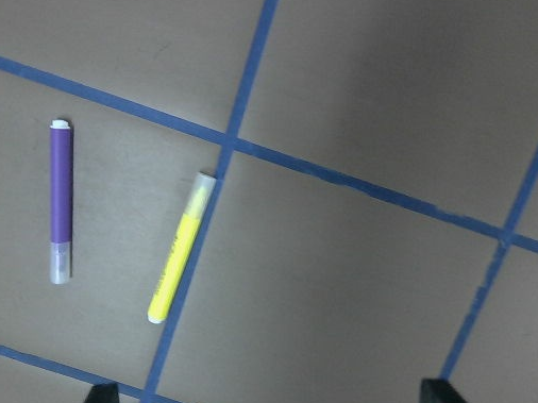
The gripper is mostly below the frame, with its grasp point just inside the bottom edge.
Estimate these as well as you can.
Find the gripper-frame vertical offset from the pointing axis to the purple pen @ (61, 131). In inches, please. up: 3.8
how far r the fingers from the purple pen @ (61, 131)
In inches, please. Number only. 10.3
